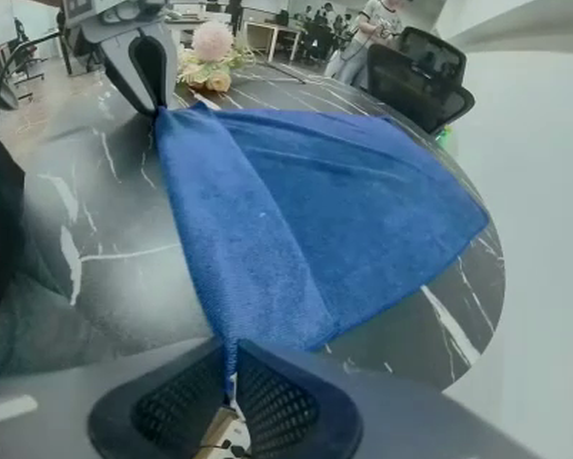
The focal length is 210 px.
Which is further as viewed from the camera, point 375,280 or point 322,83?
point 322,83

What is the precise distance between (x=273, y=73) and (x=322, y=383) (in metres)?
0.61

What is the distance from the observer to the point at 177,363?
0.07 meters

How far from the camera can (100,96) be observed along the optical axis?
0.769ft

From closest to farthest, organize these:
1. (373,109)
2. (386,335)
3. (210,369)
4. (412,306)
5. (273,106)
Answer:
(210,369) < (386,335) < (412,306) < (273,106) < (373,109)

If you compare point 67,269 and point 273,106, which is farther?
point 273,106

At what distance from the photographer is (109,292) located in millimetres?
97

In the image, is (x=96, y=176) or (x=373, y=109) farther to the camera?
(x=373, y=109)

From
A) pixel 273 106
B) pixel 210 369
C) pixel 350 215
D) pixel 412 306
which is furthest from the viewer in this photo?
pixel 273 106

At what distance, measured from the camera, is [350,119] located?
1.263ft

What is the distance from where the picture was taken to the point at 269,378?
0.08 meters

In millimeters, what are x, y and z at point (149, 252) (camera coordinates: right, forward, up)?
(-89, 122, -15)

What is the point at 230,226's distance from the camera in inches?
5.90

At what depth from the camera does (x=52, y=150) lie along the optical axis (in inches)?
5.60

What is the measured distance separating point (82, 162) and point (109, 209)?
84mm

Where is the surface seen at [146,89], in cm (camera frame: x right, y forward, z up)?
(-14.9, 18.3, 16.2)

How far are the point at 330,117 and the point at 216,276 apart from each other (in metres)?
0.34

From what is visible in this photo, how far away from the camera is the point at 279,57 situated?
13.182ft

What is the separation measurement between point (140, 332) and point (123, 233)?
0.07m

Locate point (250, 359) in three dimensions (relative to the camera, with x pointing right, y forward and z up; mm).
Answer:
(-14, 90, -61)

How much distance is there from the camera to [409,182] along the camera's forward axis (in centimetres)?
29.2

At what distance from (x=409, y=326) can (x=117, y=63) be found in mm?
359

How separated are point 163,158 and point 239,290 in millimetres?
145
